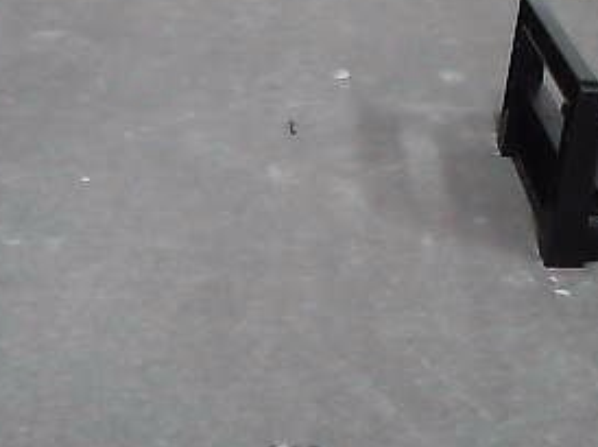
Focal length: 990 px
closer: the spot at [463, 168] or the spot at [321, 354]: The spot at [321, 354].
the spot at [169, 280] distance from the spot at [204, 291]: 16 mm.
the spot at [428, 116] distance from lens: 532 mm.
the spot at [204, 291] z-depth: 381 mm.
